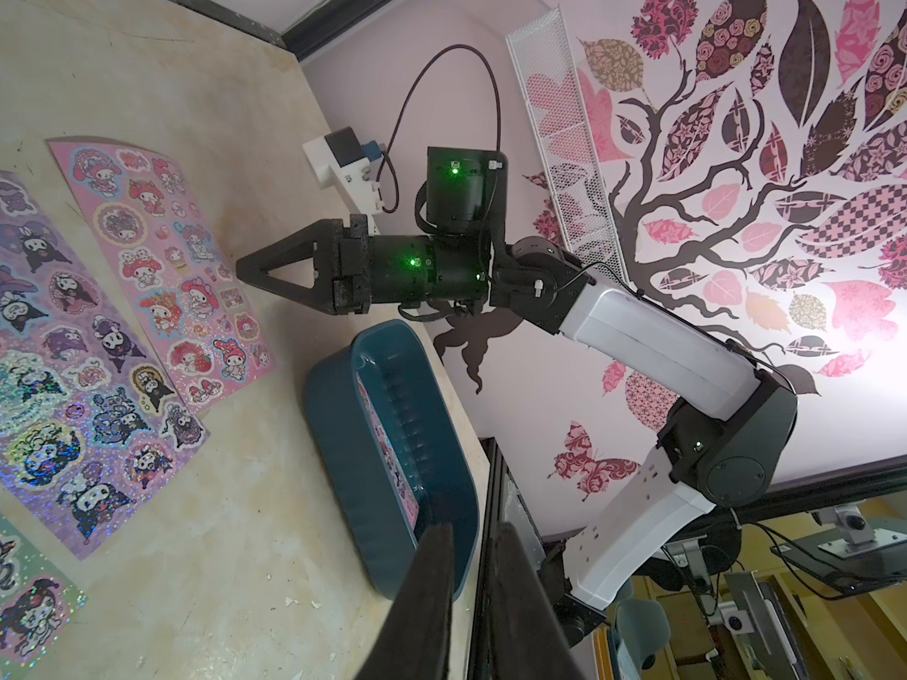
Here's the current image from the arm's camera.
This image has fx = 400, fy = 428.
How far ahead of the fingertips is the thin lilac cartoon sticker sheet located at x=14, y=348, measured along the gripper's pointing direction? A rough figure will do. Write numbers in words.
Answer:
ten centimetres
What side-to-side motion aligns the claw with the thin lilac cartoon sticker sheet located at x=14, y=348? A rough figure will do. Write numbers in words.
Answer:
twenty-one centimetres to the left
